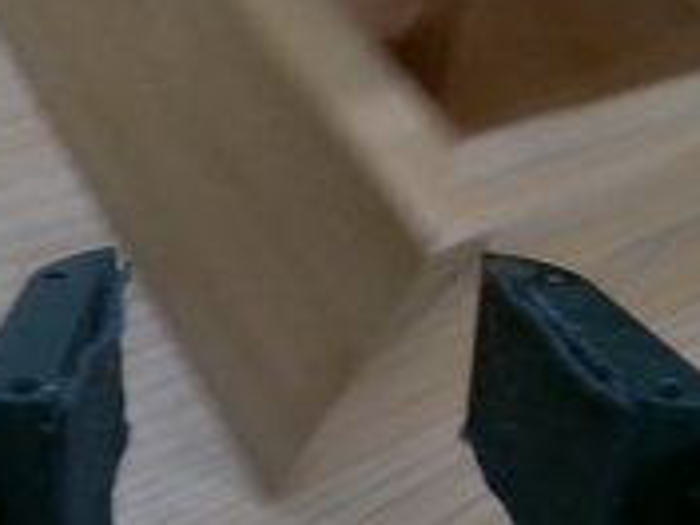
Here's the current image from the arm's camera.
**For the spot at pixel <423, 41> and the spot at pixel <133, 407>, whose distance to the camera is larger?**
spot at pixel <423, 41>

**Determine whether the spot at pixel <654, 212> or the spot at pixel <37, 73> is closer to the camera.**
spot at pixel <654, 212>

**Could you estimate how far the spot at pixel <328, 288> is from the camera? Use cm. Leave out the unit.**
11.7

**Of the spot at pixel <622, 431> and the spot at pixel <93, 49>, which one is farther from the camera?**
spot at pixel <93, 49>

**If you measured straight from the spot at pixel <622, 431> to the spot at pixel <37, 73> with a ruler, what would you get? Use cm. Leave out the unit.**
15.4

